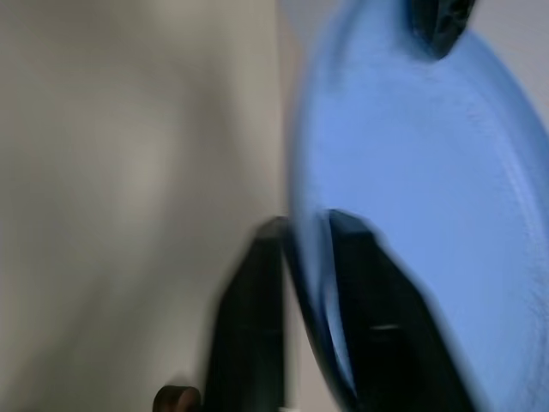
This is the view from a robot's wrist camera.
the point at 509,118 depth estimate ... 7.2 inches
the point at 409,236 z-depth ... 5.3 inches
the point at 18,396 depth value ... 5.6 inches
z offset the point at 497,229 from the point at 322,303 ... 3.7 inches
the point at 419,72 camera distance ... 5.9 inches
